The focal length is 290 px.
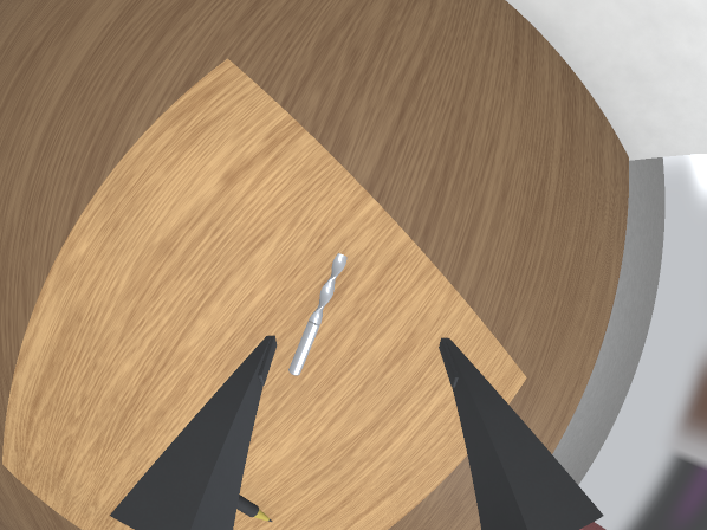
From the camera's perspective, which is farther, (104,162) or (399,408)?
(399,408)

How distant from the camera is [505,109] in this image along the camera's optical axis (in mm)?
220

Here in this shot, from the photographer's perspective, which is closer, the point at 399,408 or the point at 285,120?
the point at 285,120

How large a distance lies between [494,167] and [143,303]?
28.8cm

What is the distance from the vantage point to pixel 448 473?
243 millimetres

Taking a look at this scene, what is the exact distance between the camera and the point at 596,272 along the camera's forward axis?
0.31 m

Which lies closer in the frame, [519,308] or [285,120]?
[285,120]

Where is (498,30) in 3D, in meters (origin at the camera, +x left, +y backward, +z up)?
(-0.163, -0.214, 0.264)

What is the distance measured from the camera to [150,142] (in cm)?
13.4

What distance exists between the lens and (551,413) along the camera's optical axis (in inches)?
12.07

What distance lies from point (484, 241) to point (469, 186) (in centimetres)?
4.8

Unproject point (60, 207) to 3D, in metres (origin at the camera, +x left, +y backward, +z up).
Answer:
(0.198, -0.117, 0.037)

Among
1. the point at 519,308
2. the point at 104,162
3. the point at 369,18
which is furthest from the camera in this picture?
the point at 519,308

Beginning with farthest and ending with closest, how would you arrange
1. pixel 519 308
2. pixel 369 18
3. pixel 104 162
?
pixel 519 308 > pixel 369 18 > pixel 104 162

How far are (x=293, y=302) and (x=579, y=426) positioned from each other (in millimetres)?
2893

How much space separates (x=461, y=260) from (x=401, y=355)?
8.8 cm

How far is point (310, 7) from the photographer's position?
15.5cm

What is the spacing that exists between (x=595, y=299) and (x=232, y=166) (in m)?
0.47

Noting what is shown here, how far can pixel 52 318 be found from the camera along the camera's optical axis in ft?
0.38

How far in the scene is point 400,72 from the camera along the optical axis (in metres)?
0.18

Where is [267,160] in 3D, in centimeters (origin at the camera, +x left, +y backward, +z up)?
(5.2, -16.0, 6.3)

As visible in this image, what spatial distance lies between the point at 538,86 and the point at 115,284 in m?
0.44

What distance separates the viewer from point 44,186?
0.356 ft
